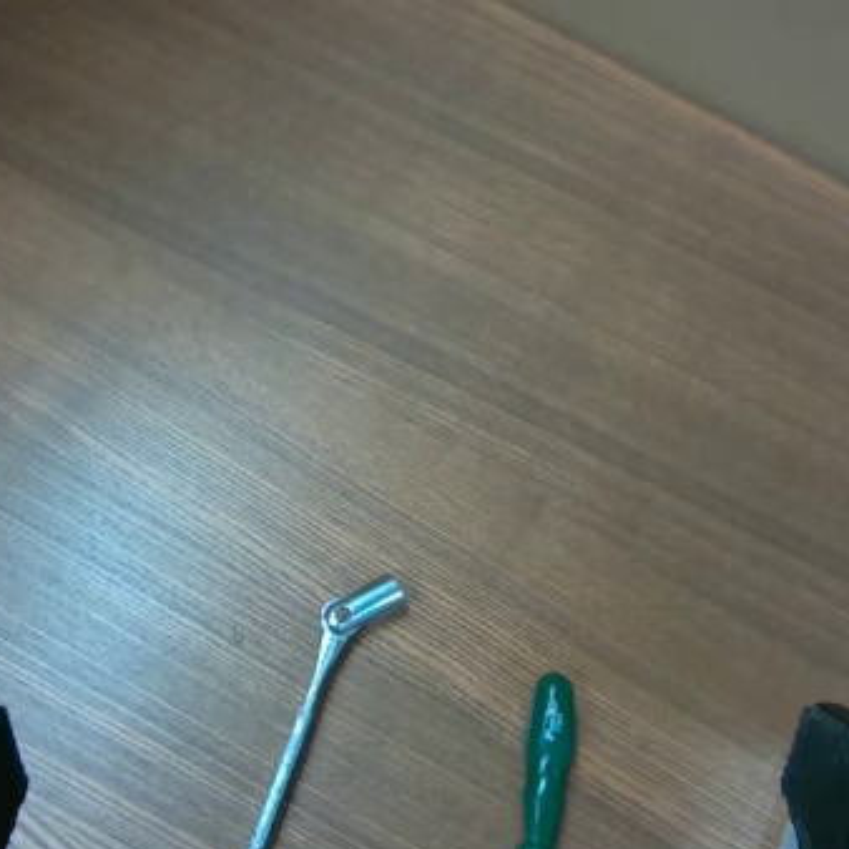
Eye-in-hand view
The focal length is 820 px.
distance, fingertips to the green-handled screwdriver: 25 cm
